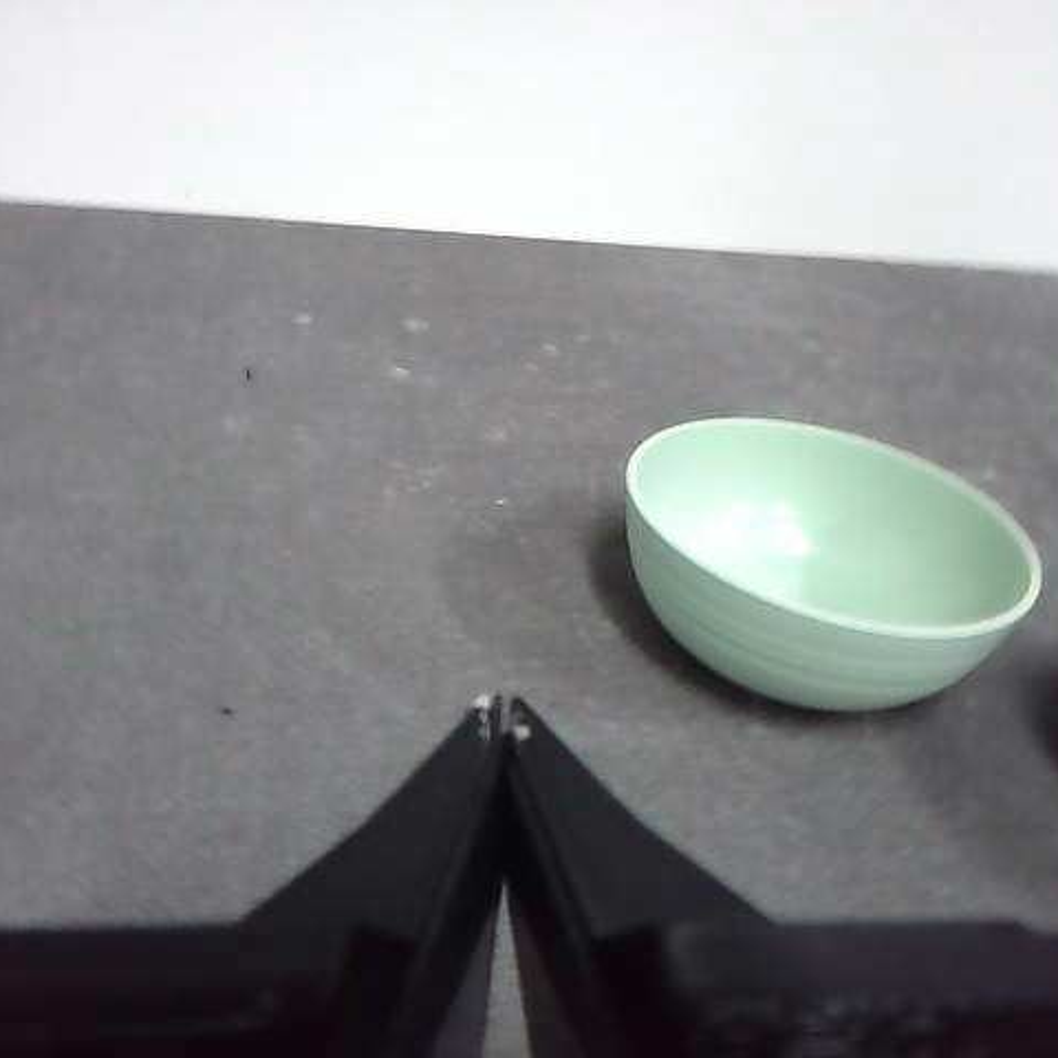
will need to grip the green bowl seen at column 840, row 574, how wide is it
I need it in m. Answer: That'd be about 0.120 m.
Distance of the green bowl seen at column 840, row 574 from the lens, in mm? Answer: Close to 388 mm.
